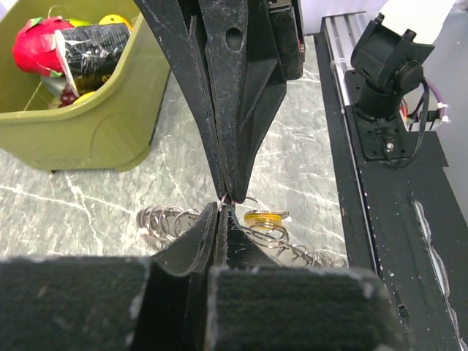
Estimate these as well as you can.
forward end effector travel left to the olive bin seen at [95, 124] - 21.2 centimeters.
